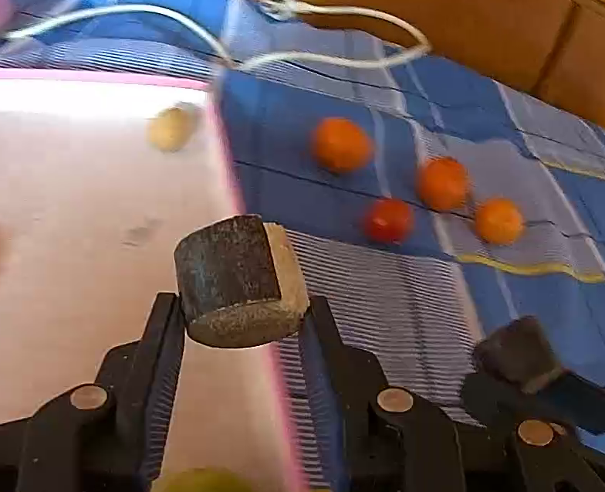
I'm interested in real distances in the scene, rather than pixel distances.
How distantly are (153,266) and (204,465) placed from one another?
0.102m

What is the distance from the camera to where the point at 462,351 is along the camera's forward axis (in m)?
0.254

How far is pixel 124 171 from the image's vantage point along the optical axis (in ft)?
0.852

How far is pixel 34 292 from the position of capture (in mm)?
192

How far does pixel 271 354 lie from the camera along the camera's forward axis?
18.3 cm

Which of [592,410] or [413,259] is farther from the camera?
[413,259]

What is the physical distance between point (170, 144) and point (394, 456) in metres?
0.242

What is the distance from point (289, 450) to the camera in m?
0.158

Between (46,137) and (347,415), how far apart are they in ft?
0.849

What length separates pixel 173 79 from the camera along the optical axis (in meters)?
0.289

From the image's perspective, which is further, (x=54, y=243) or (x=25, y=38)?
(x=25, y=38)

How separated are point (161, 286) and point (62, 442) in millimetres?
158

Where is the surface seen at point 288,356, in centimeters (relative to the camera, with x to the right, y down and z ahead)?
(-0.6, 5.2, 22.1)

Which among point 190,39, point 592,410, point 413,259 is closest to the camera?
point 592,410

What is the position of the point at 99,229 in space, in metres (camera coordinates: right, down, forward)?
(-0.104, -0.007, 0.228)

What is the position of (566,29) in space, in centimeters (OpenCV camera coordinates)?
(36.6, -27.1, 51.9)

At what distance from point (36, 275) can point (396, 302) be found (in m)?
0.191

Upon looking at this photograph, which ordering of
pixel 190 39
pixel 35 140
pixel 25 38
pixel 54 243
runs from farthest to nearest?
pixel 190 39
pixel 25 38
pixel 35 140
pixel 54 243

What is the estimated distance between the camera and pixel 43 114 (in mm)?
269

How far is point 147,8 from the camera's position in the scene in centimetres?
40.5

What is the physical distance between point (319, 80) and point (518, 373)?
317 millimetres

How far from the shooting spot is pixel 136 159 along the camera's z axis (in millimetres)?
269

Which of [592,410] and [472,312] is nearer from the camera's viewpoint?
[592,410]
